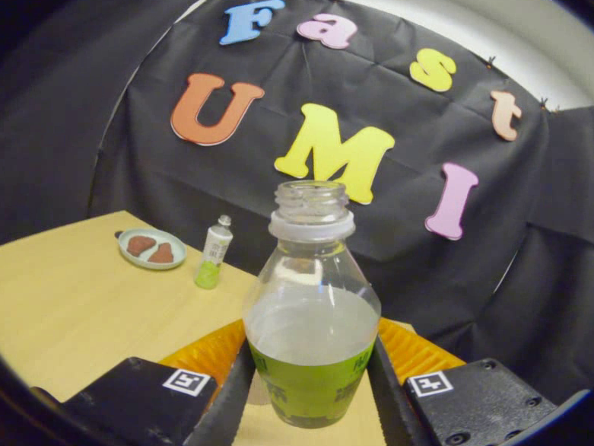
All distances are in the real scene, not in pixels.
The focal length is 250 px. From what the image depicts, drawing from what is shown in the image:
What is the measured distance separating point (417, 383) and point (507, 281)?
1.08 metres

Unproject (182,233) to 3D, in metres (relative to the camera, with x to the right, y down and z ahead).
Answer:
(-0.406, 0.043, 0.805)

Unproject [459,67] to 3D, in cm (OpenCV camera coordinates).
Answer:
(67.8, -77.2, 65.5)

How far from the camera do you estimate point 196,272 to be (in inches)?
23.10

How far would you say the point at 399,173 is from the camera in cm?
76.6

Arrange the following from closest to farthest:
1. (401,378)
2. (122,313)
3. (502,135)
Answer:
(401,378) → (122,313) → (502,135)

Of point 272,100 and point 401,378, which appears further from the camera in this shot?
point 272,100

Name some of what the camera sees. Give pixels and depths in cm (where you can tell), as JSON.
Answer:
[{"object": "clear plastic bottle", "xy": [311, 313]}, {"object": "small pale plate", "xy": [151, 249], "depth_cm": 62.7}, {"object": "small bottle", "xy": [214, 253], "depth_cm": 56.4}, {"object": "light wooden table", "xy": [73, 305]}, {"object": "orange ribbed coaster", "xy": [201, 358], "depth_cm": 9.1}]

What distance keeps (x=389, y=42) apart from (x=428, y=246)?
0.95 meters

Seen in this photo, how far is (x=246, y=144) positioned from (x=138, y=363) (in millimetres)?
780

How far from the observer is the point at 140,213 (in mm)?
798

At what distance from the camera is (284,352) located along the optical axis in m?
0.09

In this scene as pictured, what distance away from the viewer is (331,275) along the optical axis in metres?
0.10

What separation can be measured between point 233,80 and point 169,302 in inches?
32.46

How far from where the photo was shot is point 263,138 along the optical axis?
0.75m

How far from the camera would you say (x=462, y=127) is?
0.70 m

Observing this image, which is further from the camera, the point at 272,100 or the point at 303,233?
the point at 272,100

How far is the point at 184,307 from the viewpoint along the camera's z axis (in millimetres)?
485
